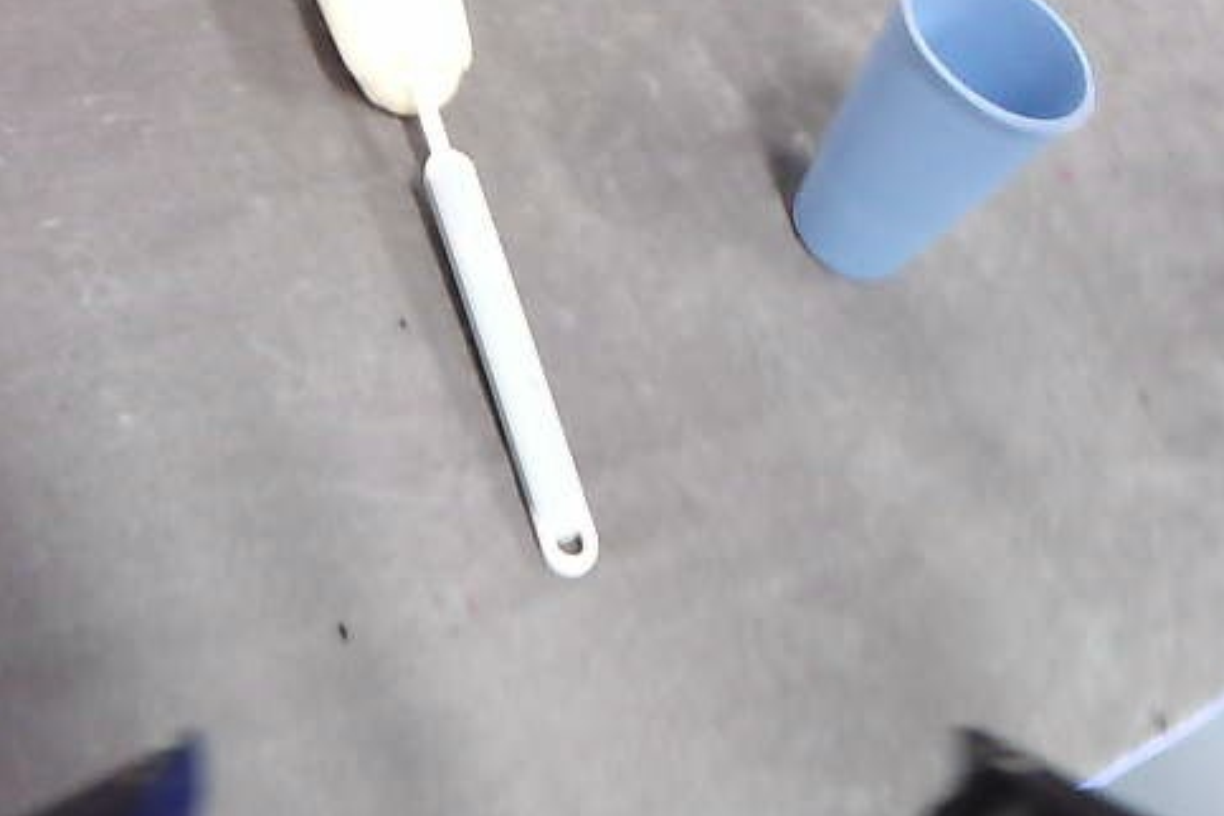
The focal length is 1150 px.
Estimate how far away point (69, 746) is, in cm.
31.1
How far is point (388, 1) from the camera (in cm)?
41.3
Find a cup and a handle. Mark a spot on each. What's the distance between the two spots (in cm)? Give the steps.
Cup: at (1007, 49), depth ≈ 44.4 cm
Handle: at (528, 416), depth ≈ 39.0 cm
Offset across the image ≈ 23.3 cm
Depth offset = 44.4 - 39.0 = 5.4 cm
Total distance = √(offset across the image² + depth offset²) = √(23.3² + 5.4²) = 23.9 cm
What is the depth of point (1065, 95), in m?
0.42
